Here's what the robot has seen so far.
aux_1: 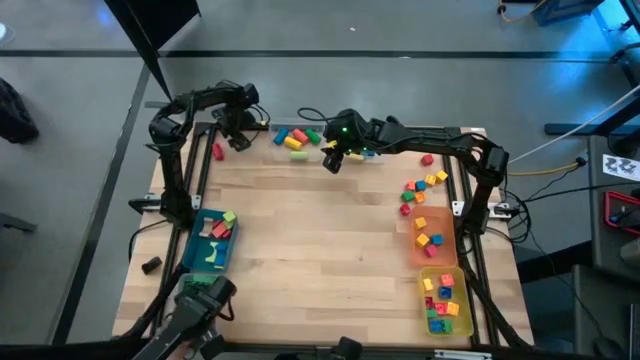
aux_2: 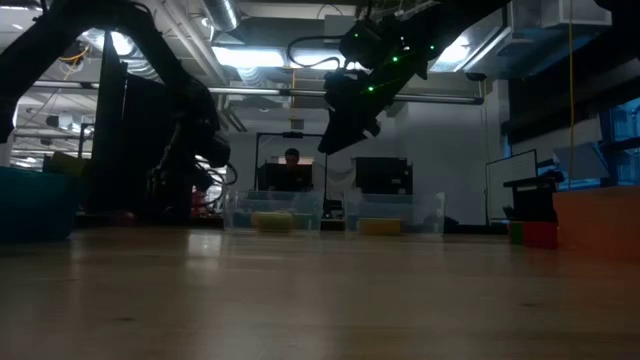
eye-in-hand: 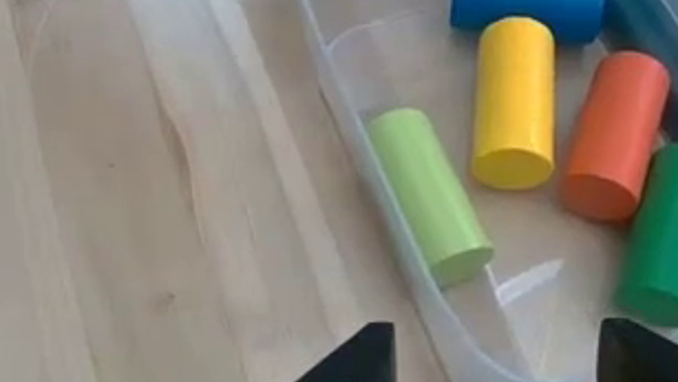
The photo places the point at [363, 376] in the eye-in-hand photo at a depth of 8 cm.
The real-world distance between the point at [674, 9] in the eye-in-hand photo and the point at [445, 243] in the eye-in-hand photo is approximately 14 cm.
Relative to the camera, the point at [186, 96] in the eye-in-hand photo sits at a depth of 31 cm.
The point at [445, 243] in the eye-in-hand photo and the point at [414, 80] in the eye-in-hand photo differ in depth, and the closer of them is the point at [445, 243] in the eye-in-hand photo.
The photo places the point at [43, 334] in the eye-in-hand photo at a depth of 26 cm.
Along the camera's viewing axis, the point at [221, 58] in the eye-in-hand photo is 32 cm out.
